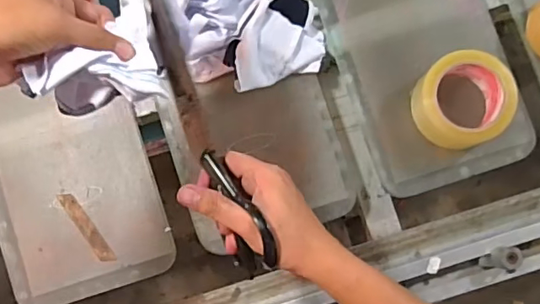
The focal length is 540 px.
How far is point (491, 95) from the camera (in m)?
0.61
